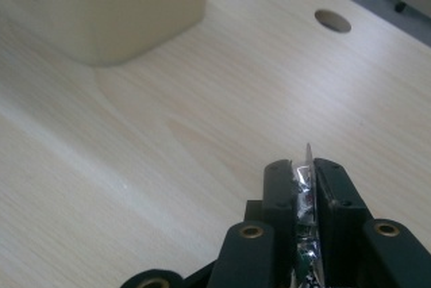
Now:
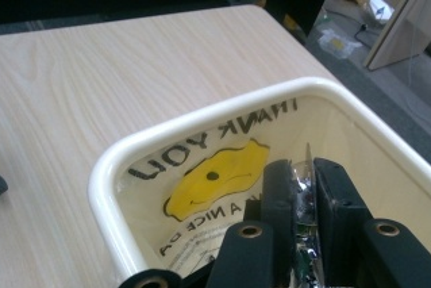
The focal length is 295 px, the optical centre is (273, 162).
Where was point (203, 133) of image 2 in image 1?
out of view
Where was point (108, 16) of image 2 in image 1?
out of view
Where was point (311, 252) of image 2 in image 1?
moved
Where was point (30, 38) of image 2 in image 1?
out of view
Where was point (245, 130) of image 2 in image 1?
out of view
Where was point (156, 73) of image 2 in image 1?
out of view
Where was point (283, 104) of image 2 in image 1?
out of view
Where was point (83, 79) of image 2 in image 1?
out of view
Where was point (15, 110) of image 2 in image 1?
out of view
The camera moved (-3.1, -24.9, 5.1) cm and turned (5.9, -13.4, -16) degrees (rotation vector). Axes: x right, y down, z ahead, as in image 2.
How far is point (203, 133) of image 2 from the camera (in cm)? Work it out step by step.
In image 1: out of view, so can't triangulate
Estimated depth ~ 15.3 cm
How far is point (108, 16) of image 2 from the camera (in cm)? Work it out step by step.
In image 1: out of view, so can't triangulate
Estimated depth ~ 110.2 cm
